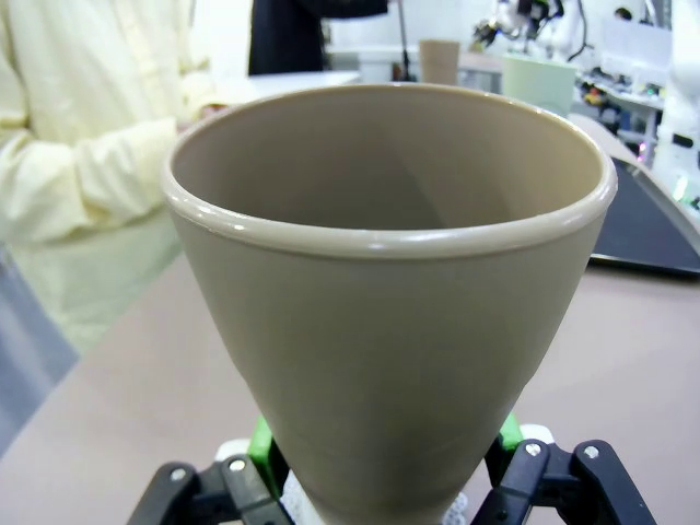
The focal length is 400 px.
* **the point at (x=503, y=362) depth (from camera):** 6 cm.
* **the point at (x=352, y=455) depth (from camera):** 8 cm.
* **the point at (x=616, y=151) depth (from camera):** 61 cm.
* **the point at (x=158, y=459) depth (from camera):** 18 cm.
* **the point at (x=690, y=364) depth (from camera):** 21 cm.
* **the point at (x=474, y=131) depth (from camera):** 9 cm.
